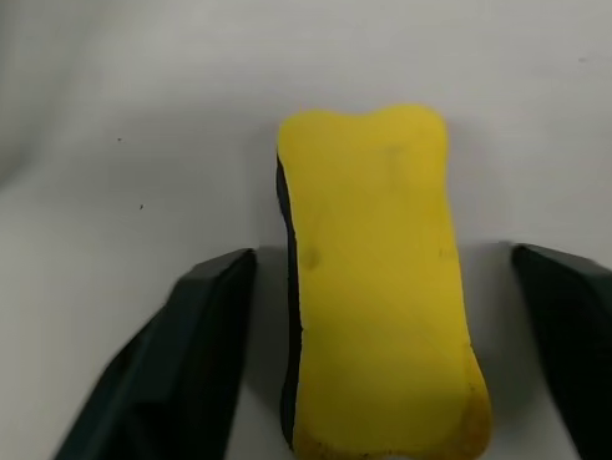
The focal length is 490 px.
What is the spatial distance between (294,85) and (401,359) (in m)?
0.071

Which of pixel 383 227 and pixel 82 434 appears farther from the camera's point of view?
pixel 383 227

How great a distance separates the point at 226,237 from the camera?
0.111 m

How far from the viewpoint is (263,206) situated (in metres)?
0.113

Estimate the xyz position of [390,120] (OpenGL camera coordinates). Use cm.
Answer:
(1.8, 2.3, -10.1)

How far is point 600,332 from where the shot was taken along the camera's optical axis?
0.070 metres

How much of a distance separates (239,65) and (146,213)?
0.143 ft

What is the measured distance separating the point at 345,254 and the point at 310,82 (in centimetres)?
5.1

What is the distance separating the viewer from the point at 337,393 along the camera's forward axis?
3.29 inches

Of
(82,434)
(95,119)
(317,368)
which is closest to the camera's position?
(82,434)

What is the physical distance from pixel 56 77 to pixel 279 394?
0.094 metres

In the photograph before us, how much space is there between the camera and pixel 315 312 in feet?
0.288

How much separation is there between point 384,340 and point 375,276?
0.038 feet

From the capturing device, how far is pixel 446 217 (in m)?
0.094

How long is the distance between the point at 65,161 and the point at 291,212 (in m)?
0.059

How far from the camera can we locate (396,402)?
0.082m

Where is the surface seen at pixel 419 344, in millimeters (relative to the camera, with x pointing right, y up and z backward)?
(20, -20, -85)

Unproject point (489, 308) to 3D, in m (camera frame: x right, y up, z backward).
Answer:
(0.039, -0.017, -0.103)

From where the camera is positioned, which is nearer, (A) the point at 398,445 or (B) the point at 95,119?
(A) the point at 398,445

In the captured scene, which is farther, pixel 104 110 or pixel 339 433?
pixel 104 110

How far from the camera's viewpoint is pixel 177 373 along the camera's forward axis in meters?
0.064

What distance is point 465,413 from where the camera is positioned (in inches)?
3.22

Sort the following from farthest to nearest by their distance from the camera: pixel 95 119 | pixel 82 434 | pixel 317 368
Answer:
pixel 95 119
pixel 317 368
pixel 82 434
